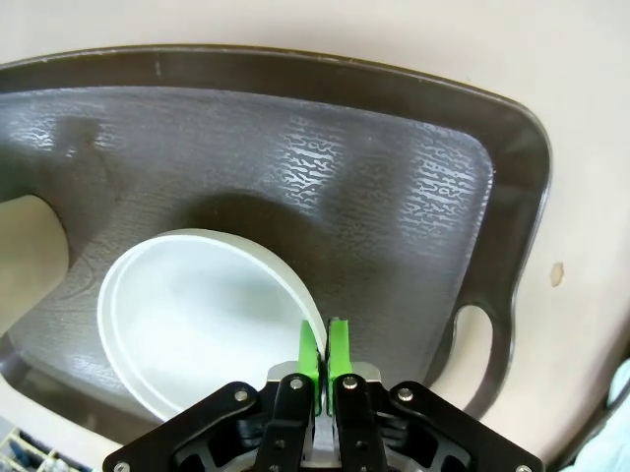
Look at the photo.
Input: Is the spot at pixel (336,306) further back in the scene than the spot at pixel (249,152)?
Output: yes
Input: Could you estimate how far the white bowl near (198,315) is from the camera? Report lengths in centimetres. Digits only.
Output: 17.2
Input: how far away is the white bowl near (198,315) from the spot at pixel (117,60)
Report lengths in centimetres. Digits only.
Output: 13.2
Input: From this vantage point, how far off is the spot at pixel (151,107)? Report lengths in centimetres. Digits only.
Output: 15.9
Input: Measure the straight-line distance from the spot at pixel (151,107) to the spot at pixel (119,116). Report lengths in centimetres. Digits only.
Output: 2.1
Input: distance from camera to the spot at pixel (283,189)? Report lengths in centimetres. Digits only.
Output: 17.0
